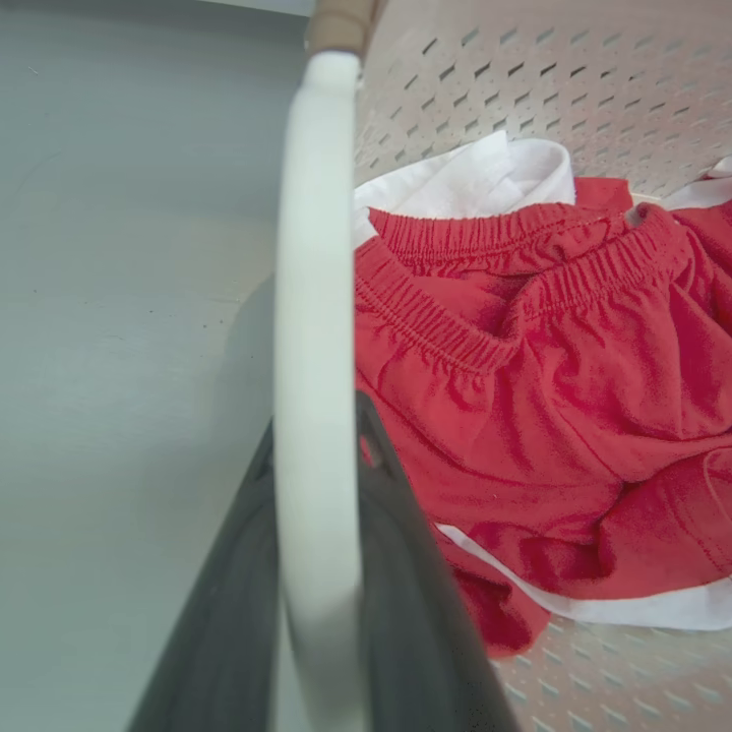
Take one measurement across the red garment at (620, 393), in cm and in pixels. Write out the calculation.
Actual size ≈ 18.2 cm
Edges: (585, 179), (654, 594)
Apparent size = sqrt((654 - 585)^2 + (594 - 179)^2) = 421 px
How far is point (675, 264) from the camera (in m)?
0.19
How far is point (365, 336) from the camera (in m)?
0.17
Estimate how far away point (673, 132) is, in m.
0.20
